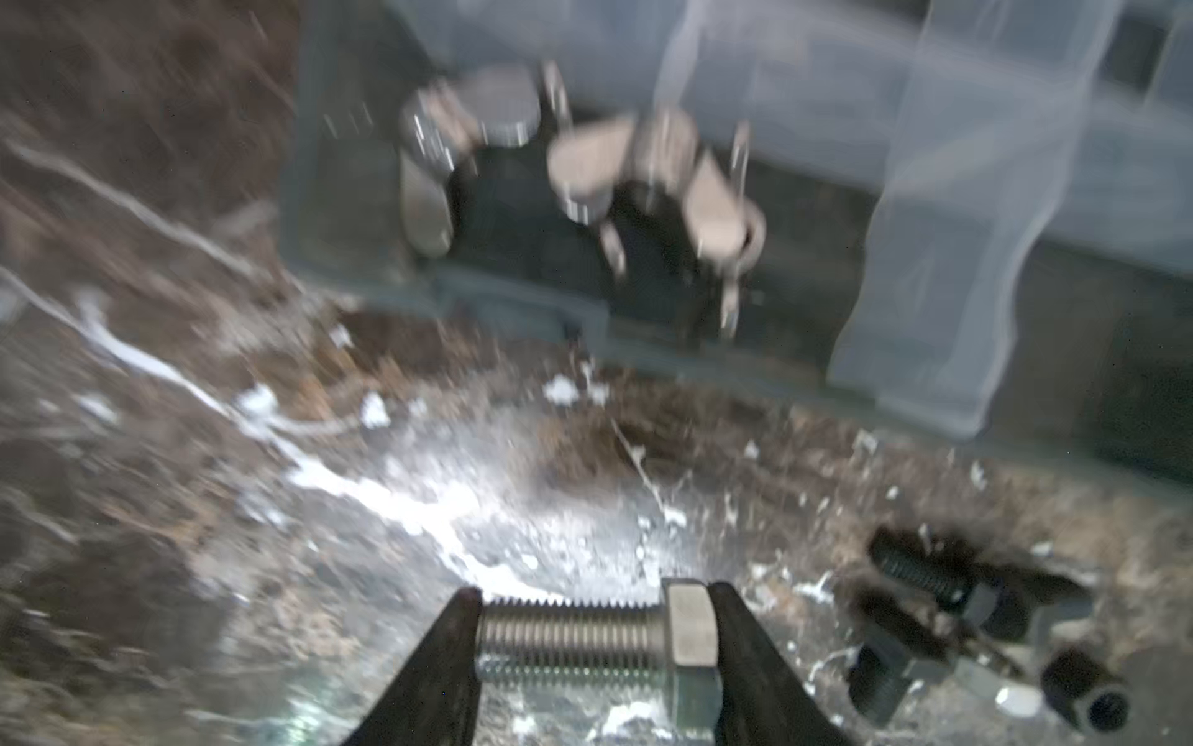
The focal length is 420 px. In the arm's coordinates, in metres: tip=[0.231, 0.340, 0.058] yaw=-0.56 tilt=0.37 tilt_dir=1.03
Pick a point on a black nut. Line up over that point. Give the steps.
Black nut: pixel (1087, 695)
Spot straight below the gripper: (597, 609)
Gap right in the picture ≈ 0.168 m
Gap up in the picture ≈ -0.055 m
Picture right, in the arm's axes = (cos(yaw), sin(yaw)) = (cos(-0.56), sin(-0.56)) = (0.847, -0.531)
Picture up, in the arm's axes = (-sin(yaw), cos(yaw)) = (0.531, 0.847)
Move = gap right × picture right + gap up × picture up = 0.168 × (0.847, -0.531) + (-0.055) × (0.531, 0.847) = (0.113, -0.136) m
Goal = tip + move = (0.231, 0.340) + (0.113, -0.136) = (0.344, 0.204) m
Length of the move = √(0.113² + (-0.136)²) = 0.177 m
Lined up before the move (within 0.02 m)? 0.177 ≥ 0.02, so no
